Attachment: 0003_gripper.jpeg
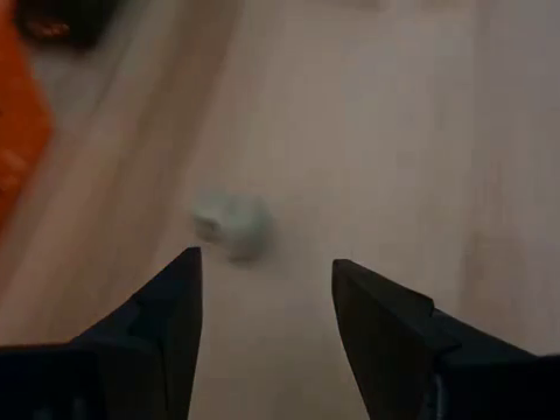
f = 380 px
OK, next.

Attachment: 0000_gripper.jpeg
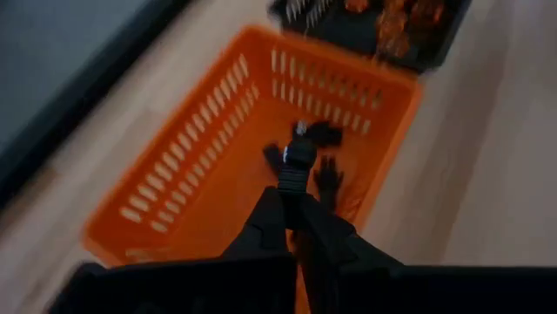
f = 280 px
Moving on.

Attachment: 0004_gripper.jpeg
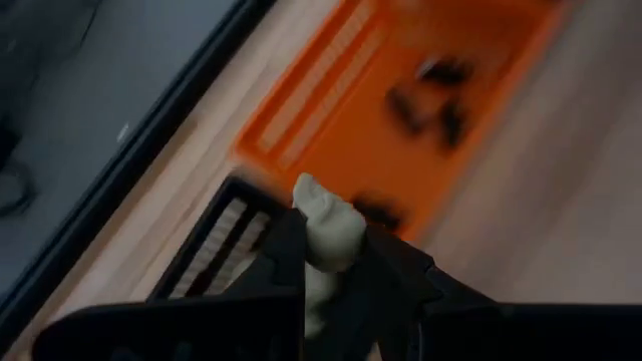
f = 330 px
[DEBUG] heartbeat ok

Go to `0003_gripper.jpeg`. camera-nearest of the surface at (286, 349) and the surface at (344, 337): the surface at (344, 337)
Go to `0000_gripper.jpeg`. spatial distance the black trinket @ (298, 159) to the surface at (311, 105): 9.9 cm
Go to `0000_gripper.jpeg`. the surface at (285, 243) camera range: 6.8 cm
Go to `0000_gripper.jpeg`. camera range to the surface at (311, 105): 20.2 cm
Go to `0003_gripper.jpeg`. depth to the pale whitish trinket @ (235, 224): 13.9 cm
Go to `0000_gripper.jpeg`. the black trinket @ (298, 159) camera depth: 11.1 cm
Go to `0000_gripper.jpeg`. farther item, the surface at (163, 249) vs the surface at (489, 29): the surface at (489, 29)
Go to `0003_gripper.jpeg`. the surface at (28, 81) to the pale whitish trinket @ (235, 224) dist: 9.2 cm
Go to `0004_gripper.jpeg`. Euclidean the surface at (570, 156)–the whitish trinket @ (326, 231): 16.8 cm
